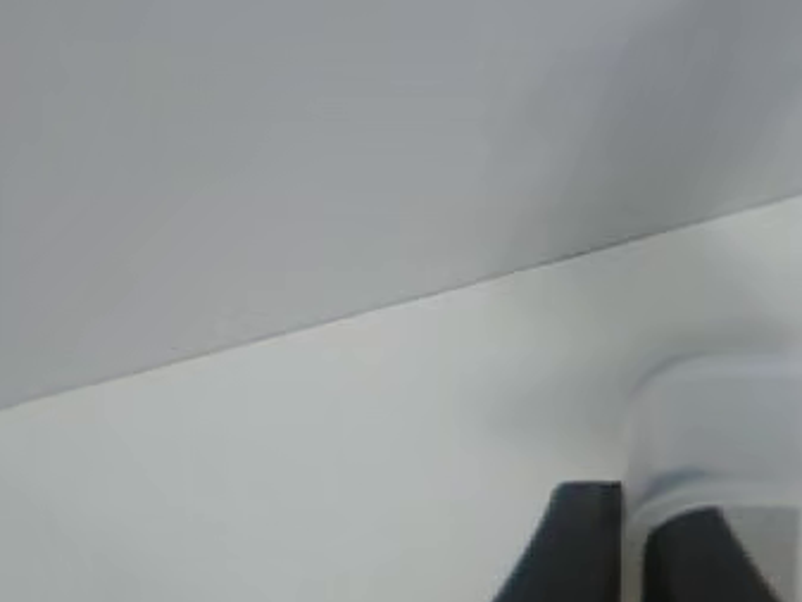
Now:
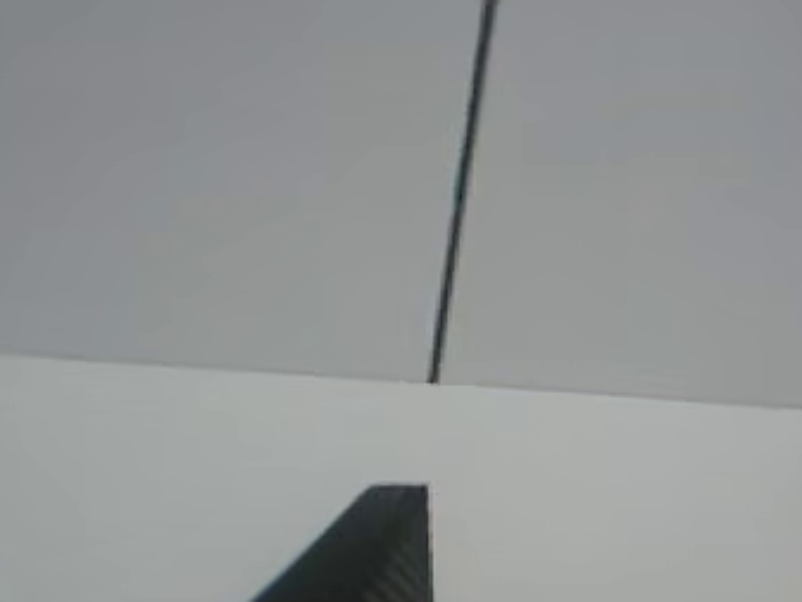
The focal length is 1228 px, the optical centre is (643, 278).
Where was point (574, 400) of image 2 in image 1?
[66, 406]
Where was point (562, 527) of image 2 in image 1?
[58, 572]
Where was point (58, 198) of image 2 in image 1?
out of view
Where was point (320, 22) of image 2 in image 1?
out of view
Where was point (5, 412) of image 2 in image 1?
out of view
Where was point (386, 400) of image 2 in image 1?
out of view
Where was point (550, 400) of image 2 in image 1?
[39, 416]
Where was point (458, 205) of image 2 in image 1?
out of view
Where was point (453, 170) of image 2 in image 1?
out of view
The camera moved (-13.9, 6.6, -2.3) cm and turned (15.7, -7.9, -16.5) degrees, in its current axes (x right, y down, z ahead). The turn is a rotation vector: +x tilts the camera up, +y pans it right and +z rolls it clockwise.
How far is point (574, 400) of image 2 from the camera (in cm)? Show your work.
Match in image 1: (66, 406)
Lens distortion: small
With the camera's turn undone = (66, 406) rotated by (-15.7, 7.9, 16.5) degrees = (178, 593)
Shift in x = 178 − 574 = -396 px
Pixels from centre = 178 − 643 = -465 px
Depth = (focal length × move right − pixels from centre × move ahead) ÷ shift = (1228 × (-13.9) − (-465) × (-2.3)) ÷ (-396) = (-17069.2 − 1069.5) ÷ (-396) = -18138.7 ÷ (-396) = 45.8 cm
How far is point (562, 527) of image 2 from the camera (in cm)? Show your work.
Match in image 1: (58, 572)
Lens distortion: small
With the camera's turn undone = (58, 572) rotated by (-15.7, 7.9, 16.5) degrees = (104, 758)
Shift in x = 104 − 562 = -458 px
Pixels from centre = 104 − 643 = -539 px
Depth = (focal length × move right − pixels from centre × move ahead) ÷ shift = (1228 × (-13.9) − (-539) × (-2.3)) ÷ (-458) = (-17069.2 − 1239.7) ÷ (-458) = -18308.9 ÷ (-458) = 40.0 cm
